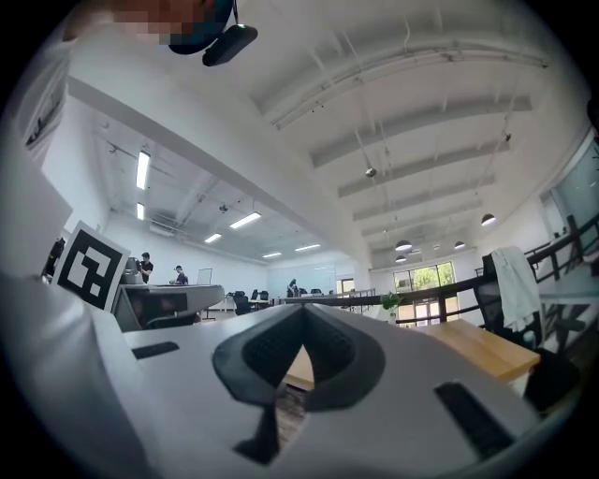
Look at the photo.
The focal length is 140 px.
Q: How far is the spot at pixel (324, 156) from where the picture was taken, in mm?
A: 2704 millimetres.
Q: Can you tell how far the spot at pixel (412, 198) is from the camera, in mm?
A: 4042 millimetres.
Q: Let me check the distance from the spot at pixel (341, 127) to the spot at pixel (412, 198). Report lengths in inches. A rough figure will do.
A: 144 inches.
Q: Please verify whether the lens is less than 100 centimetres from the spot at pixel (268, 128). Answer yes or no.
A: No.
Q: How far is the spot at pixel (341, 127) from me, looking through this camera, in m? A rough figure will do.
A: 2.13 metres.
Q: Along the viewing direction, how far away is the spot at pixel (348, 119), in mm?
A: 1964 millimetres.
